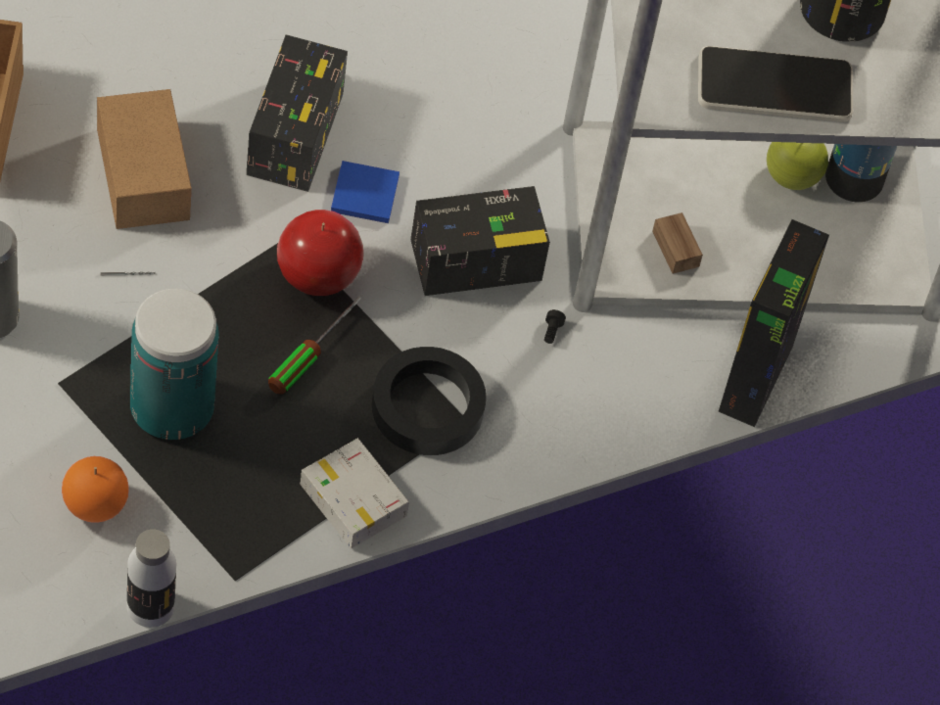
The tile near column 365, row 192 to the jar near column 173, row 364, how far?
1.2 feet
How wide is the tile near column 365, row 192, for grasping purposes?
Looks like 0.2 feet.
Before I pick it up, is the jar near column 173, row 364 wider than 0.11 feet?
Yes
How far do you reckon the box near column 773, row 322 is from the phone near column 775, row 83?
The distance is about 0.7 feet.
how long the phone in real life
I'd put the phone at 0.5 feet.
